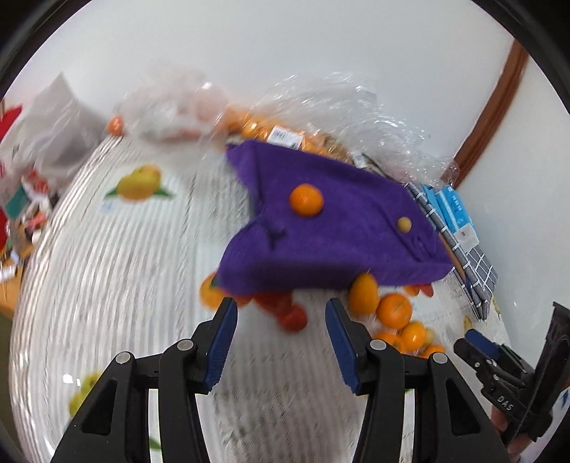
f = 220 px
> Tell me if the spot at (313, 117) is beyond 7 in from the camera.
yep
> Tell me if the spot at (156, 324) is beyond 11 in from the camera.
nope
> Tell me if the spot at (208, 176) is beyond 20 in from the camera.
nope
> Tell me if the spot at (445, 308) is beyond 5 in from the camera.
yep
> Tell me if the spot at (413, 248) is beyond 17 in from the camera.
nope
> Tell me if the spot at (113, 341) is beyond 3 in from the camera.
yep
